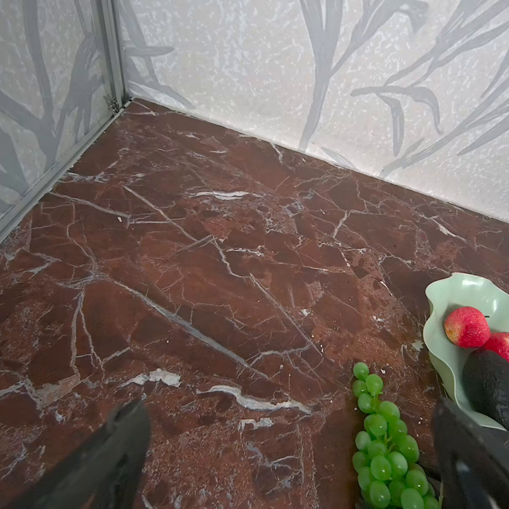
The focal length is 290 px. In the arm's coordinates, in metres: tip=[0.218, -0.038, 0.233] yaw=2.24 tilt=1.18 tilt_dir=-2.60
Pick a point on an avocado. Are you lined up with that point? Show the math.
Avocado: pixel (490, 377)
Spot straight below the gripper: (212, 476)
Gap right in the picture ≈ 0.321 m
Gap up in the picture ≈ 0.094 m
Picture right, in the arm's axes = (cos(yaw), sin(yaw)) = (cos(2.24), sin(2.24)) = (-0.620, 0.784)
Picture up, in the arm's axes = (-sin(yaw), cos(yaw)) = (-0.784, -0.620)
Move = gap right × picture right + gap up × picture up = 0.321 × (-0.620, 0.784) + 0.094 × (-0.784, -0.620) = (-0.273, 0.193) m
New position = tip + move = (0.218, -0.038) + (-0.273, 0.193) = (-0.055, 0.155) m
Distance to move = √((-0.273)² + 0.193²) = 0.334 m
Lined up (within 0.02 m)? 0.334 ≥ 0.02, so no
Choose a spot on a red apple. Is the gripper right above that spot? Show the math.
Red apple: pixel (465, 324)
Spot straight below the gripper: (212, 476)
Gap right in the picture ≈ 0.320 m
Gap up in the picture ≈ 0.164 m
Picture right, in the arm's axes = (cos(yaw), sin(yaw)) = (cos(2.24), sin(2.24)) = (-0.620, 0.784)
Picture up, in the arm's axes = (-sin(yaw), cos(yaw)) = (-0.784, -0.620)
Move = gap right × picture right + gap up × picture up = 0.320 × (-0.620, 0.784) + 0.164 × (-0.784, -0.620) = (-0.327, 0.149) m
New position = tip + move = (0.218, -0.038) + (-0.327, 0.149) = (-0.109, 0.111) m
Distance to move = √((-0.327)² + 0.149²) = 0.359 m
Lined up (within 0.02 m)? 0.359 ≥ 0.02, so no
